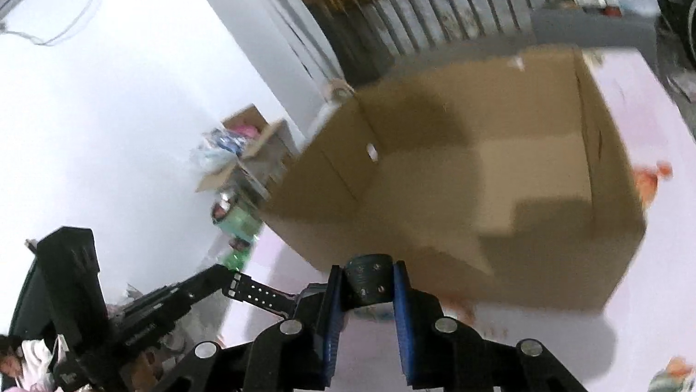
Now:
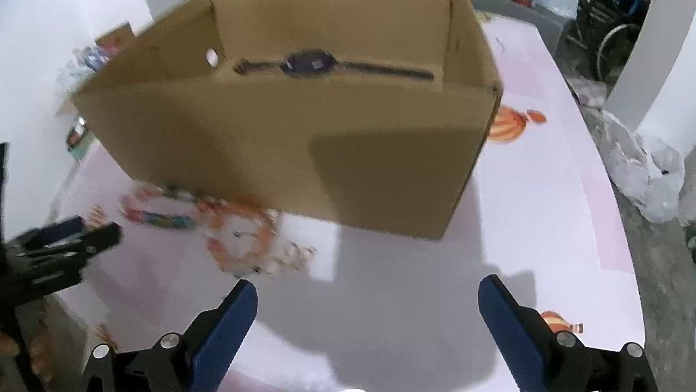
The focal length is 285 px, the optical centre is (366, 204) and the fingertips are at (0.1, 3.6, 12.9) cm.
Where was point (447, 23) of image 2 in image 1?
[578, 99]
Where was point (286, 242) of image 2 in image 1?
[484, 324]
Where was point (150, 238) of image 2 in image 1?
[356, 327]
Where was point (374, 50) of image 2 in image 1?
[519, 130]
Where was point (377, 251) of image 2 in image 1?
[553, 326]
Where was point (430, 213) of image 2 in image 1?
[594, 294]
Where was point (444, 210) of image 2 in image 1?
[604, 292]
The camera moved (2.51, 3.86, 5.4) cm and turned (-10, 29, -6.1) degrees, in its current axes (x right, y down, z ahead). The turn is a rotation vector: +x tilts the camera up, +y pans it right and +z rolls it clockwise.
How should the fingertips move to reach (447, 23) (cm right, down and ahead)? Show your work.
Match in image 1: (578, 99)
Lens distortion: too large to triangulate
Estimated depth ≈ 24.0 cm
Right of the camera ≈ 8.4 cm
Down from the camera ≈ -18.6 cm
From the fingertips = (right, down, depth) − fingertips = (8.4, -18.6, 24.0) − (0.1, 3.6, 12.9) = (8.3, -22.2, 11.1) cm
Between the fingers? no
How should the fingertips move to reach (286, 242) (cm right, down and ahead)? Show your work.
Match in image 1: (484, 324)
Lens distortion: too large to triangulate
Estimated depth ≈ 17.9 cm
Right of the camera ≈ -5.2 cm
Down from the camera ≈ 2.4 cm
From the fingertips = (right, down, depth) − fingertips = (-5.2, 2.4, 17.9) − (0.1, 3.6, 12.9) = (-5.3, -1.2, 5.0) cm
Between the fingers? no
